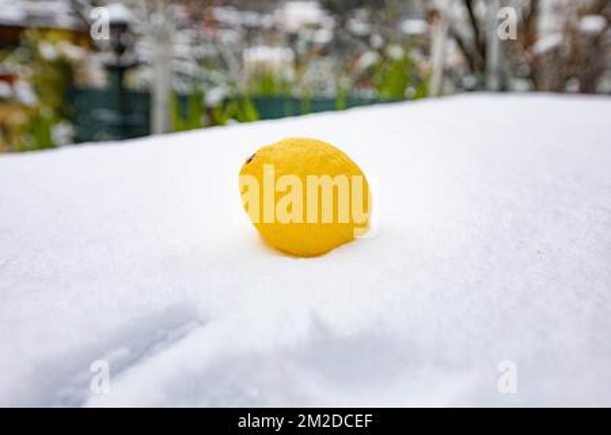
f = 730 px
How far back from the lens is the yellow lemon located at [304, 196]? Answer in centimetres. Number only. 40.9
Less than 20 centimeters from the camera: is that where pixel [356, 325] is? no
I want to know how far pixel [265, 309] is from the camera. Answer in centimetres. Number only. 38.6
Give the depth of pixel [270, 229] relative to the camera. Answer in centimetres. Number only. 41.6
